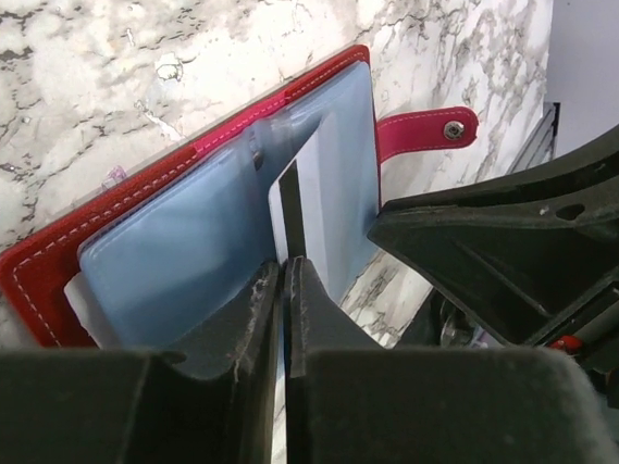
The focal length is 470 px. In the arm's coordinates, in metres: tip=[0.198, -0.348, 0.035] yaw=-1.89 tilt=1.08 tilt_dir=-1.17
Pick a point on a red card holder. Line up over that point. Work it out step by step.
Red card holder: at (35, 268)
Spot straight below the gripper: (235, 254)
Gap right in the image ≈ -0.065 m
Gap up in the image ≈ 0.016 m, ignoring height (the point only appears below the landing spot because of the viewpoint)
Image right, in the arm's axes = (cos(yaw), sin(yaw)) = (cos(-1.89), sin(-1.89)) = (-0.314, -0.949)
Image up, in the arm's axes = (-sin(yaw), cos(yaw)) = (0.949, -0.314)
Move = gap right × image right + gap up × image up = -0.065 × (-0.314, -0.949) + 0.016 × (0.949, -0.314) = (0.036, 0.057) m
New position = tip + move = (0.198, -0.348) + (0.036, 0.057) = (0.234, -0.291) m
Distance to move = √(0.036² + 0.057²) = 0.067 m
Lined up before the move (within 0.02 m)? 0.067 ≥ 0.02, so no
